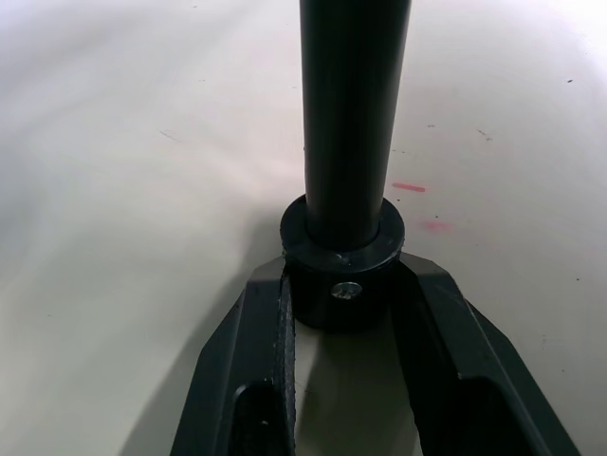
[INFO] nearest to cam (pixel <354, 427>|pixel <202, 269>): Pixel <354, 427>
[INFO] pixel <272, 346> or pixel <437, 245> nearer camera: Pixel <272, 346>
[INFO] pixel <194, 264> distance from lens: 113 mm
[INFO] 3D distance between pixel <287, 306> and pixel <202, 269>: 44 mm
